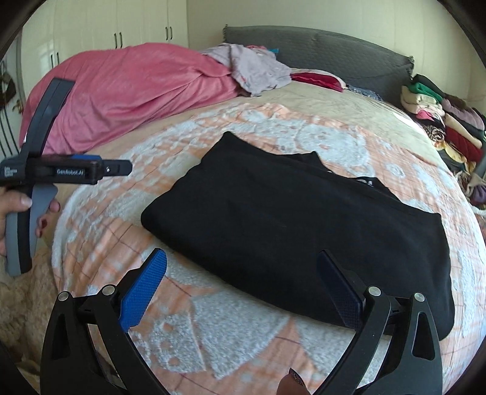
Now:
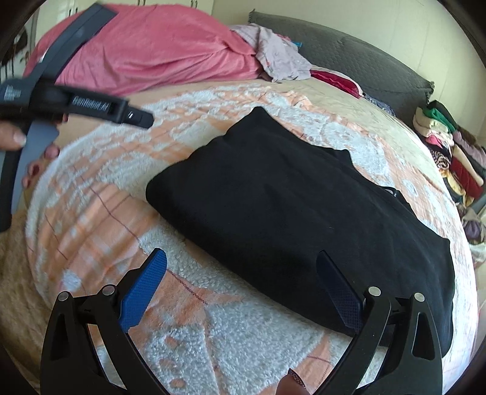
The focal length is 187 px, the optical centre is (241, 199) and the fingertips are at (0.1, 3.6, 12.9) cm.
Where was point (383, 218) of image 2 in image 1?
[350, 209]
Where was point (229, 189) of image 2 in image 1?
[200, 209]
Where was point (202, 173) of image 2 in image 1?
[179, 200]
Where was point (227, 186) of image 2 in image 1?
[199, 206]
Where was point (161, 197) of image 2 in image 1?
[151, 222]
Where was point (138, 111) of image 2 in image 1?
[116, 162]
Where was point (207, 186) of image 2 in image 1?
[183, 209]
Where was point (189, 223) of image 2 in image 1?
[172, 238]
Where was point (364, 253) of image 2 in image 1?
[324, 244]
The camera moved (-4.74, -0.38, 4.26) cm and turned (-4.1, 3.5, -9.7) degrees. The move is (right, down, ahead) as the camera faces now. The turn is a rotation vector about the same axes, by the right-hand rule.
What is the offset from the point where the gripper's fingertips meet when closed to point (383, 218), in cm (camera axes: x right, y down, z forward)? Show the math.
Same point in image 1: (350, 209)
Lens distortion: too large to triangulate
Depth ≈ 18.1 cm
Right of the camera ≈ 17.5 cm
Down from the camera ≈ 2.4 cm
From the fingertips = (right, down, depth) - fingertips = (17.5, 2.4, 18.1) - (0.1, 3.6, 12.9) = (17.4, -1.2, 5.2) cm
Between the fingers? no
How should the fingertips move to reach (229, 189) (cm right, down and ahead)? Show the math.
Same point in image 1: (200, 209)
Lens distortion: small
Without the rotation = (200, 209) rotated by (4.1, -3.5, 9.7) degrees = (188, 188)
Shift in x = 188 - 229 = -41 px
Pixels from centre = 188 - 241 = -53 px
Depth = (focal length * move right - pixels from centre * move ahead) / shift = (187 * (-4.74) - (-53) * 4.26) / (-41) = (-886.38 - (-225.78)) / (-41) = -660.6 / (-41) = 16.1 cm
Right of the camera = (x - centre x) * depth / focal length = (229 - 241) * 16.1 / 187 = -1.0 cm
Down from the camera = (y - centre y) * depth / focal length = (189 - 199) * 16.1 / 187 = -0.9 cm
From the fingertips = (right, down, depth) - fingertips = (-1.0, -0.9, 16.1) - (0.1, 3.6, 12.9) = (-1.1, -4.5, 3.2) cm
Between the fingers? no
